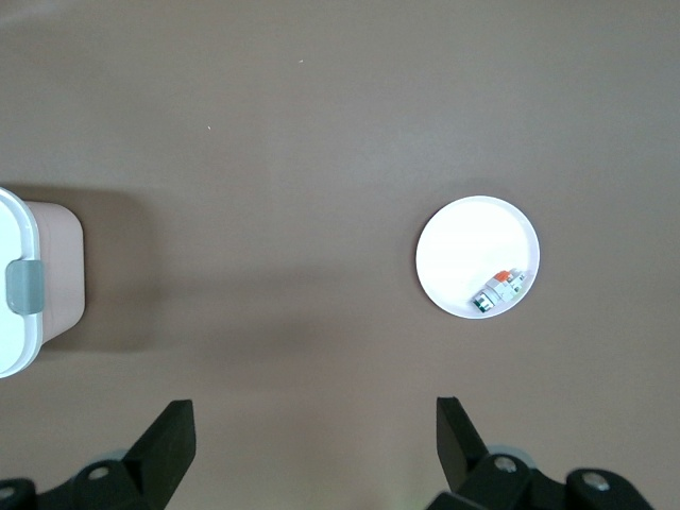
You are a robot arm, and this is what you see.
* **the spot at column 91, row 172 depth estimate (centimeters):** 61.7
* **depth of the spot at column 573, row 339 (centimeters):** 64.7
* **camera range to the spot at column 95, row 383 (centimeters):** 65.7
